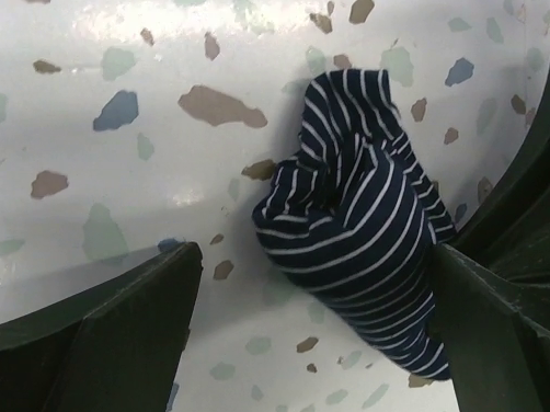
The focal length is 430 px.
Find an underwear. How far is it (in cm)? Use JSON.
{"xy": [353, 235], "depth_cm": 14.2}
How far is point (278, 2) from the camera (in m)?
0.153
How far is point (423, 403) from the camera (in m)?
0.229
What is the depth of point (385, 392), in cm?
21.3
